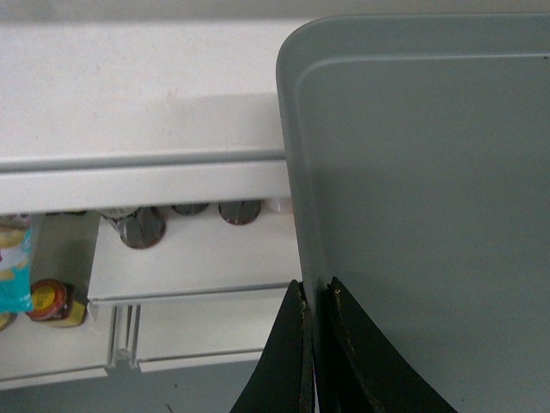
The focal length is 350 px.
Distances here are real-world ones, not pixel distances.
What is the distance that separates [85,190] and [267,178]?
11.5 centimetres

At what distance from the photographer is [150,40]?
270mm

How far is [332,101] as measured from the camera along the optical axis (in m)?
0.14

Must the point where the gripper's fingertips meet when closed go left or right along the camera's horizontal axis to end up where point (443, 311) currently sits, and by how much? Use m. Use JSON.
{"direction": "right", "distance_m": 0.041}

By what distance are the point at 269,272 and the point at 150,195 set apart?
0.961ft

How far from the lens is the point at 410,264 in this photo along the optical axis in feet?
0.36

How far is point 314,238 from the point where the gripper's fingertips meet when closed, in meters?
0.02

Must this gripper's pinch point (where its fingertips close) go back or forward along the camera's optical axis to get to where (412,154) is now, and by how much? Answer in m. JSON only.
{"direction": "forward", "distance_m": 0.030}

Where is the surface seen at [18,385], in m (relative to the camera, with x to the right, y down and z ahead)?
(-0.489, 0.324, 0.646)

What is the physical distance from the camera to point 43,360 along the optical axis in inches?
25.75

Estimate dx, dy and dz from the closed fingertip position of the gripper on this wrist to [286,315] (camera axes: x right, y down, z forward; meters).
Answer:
(-0.007, 0.001, -0.020)

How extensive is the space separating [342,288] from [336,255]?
0.88 inches

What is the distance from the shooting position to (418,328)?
0.10 metres

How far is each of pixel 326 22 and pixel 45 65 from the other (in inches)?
8.73

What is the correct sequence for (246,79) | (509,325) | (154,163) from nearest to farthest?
(509,325) → (154,163) → (246,79)

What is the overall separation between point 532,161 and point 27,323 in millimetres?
844

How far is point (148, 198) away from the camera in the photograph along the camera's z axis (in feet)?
0.75

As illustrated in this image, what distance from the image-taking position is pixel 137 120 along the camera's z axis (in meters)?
0.23

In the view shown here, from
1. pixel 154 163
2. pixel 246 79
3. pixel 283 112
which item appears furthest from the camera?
pixel 246 79

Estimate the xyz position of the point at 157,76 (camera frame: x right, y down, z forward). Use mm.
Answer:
(-89, -99, 251)

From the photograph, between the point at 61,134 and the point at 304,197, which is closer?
the point at 304,197

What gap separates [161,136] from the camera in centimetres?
22.3

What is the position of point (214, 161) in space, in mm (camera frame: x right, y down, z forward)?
(-42, -33, 222)

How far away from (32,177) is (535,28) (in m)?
0.28

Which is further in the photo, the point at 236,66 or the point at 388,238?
the point at 236,66

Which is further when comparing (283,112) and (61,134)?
(61,134)

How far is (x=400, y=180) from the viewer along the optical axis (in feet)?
0.41
